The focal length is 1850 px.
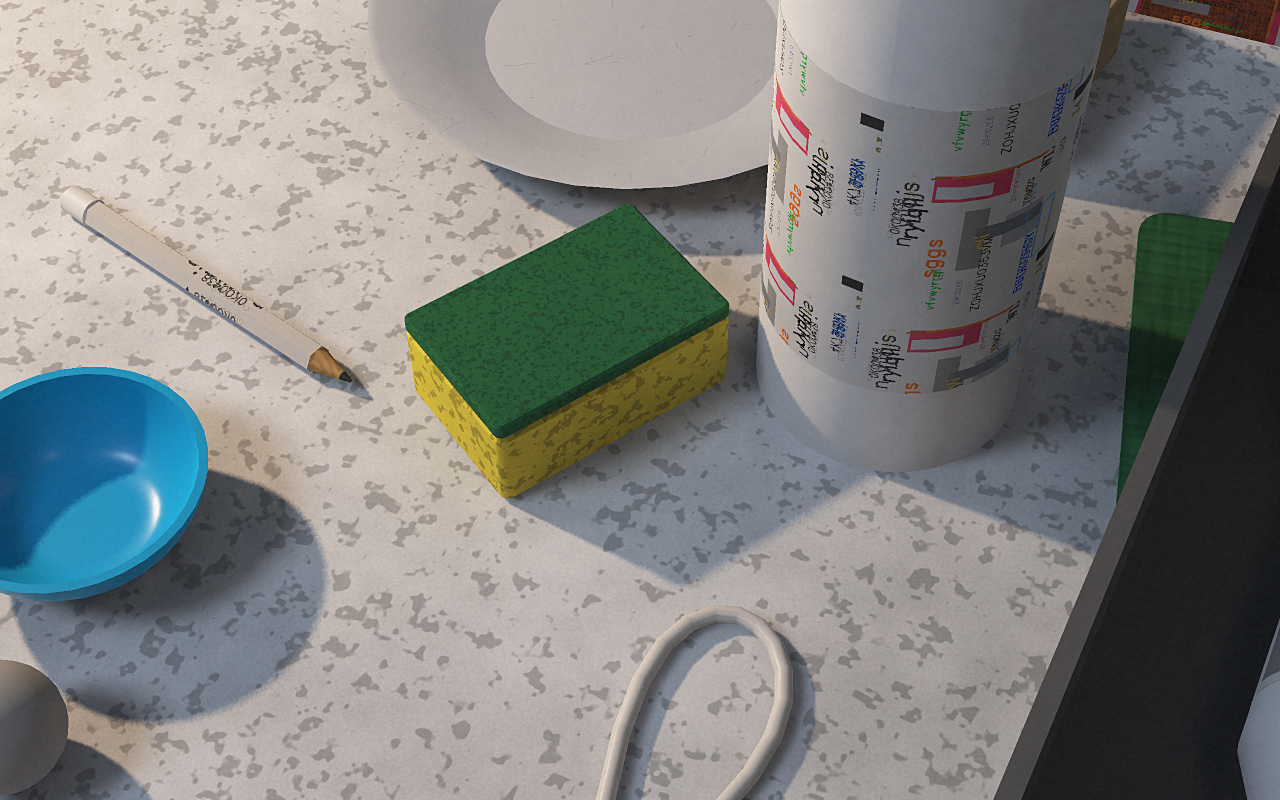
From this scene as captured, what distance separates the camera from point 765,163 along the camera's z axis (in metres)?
0.65

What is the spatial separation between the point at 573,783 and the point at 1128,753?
0.520 ft

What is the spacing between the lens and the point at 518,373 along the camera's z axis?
0.57 metres

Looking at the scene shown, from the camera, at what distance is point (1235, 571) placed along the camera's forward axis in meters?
0.56

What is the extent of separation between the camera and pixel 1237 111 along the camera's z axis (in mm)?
701

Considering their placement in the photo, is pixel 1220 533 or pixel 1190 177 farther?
pixel 1190 177

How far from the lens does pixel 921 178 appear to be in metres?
0.49

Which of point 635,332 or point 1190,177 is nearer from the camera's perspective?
point 635,332

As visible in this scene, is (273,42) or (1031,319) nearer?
(1031,319)

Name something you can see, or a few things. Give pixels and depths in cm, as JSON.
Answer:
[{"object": "pencil", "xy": [201, 283], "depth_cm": 63.5}, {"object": "sponge", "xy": [568, 348], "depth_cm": 57.8}]

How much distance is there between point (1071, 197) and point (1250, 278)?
0.07 metres

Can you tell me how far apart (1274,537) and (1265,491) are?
0.70 inches

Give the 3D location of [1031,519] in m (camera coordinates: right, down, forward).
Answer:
(0.124, 0.038, 0.583)

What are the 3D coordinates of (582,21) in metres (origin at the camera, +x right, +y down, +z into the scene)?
(-0.023, -0.150, 0.730)

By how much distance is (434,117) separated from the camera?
2.203 ft

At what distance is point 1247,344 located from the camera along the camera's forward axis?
0.62 m

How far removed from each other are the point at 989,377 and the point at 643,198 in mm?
163

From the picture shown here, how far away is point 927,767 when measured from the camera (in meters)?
0.53
